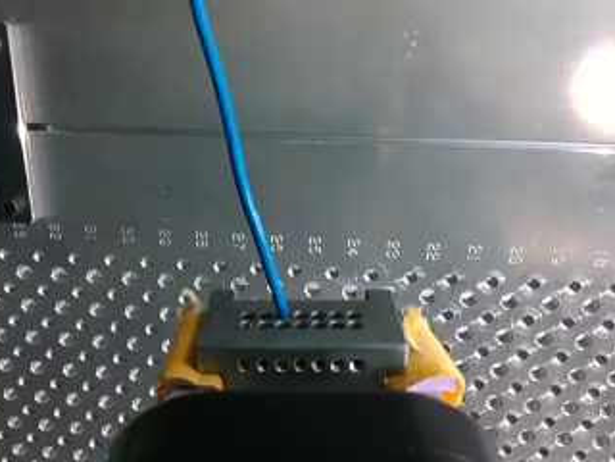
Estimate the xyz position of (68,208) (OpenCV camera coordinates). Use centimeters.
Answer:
(-12.6, -1.2, 30.3)

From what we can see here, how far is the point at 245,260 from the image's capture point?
304 mm

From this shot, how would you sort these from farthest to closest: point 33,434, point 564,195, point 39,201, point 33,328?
point 33,434 → point 33,328 → point 39,201 → point 564,195

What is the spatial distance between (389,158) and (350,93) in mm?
36

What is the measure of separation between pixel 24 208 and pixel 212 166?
102 mm

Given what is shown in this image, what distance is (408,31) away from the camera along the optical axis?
0.26 metres

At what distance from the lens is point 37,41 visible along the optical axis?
0.914 ft

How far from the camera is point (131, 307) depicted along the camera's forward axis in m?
0.32

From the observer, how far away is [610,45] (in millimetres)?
259

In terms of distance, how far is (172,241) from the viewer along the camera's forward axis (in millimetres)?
304

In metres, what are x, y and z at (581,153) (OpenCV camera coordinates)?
(0.127, -0.036, 0.274)

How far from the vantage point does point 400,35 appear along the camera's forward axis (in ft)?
0.87

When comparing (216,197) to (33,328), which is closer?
(216,197)

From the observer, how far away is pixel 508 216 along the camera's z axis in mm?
285

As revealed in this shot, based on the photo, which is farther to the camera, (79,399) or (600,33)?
(79,399)

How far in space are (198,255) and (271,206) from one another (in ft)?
0.16

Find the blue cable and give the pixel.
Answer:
(237, 164)
